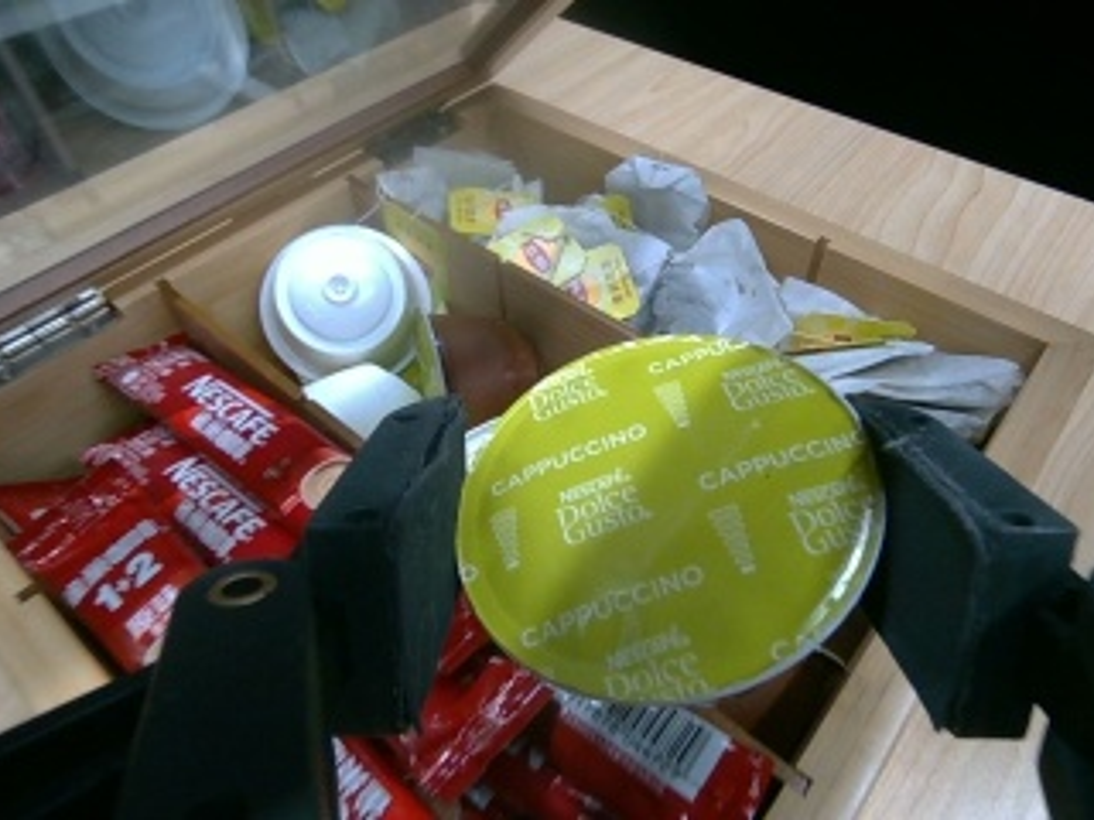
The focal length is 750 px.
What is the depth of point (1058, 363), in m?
0.190
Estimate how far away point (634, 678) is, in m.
0.070
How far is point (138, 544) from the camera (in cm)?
15.3
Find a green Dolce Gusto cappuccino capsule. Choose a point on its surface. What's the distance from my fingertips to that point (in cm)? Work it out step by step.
Where the fingertips would meet: at (641, 459), depth ≈ 11.4 cm
Green Dolce Gusto cappuccino capsule: at (671, 521), depth ≈ 7.8 cm
Ahead = object depth - fingertip depth = 7.8 - 11.4 = -3.6 cm
Right of the fingertips ≈ 0.0 cm
Down from the fingertips ≈ 0.4 cm
Straight-line distance = sqrt(ahead^2 + right^2 + down^2) = sqrt((-3.6)^2 + 0.0^2 + 0.4^2) = 3.6 cm
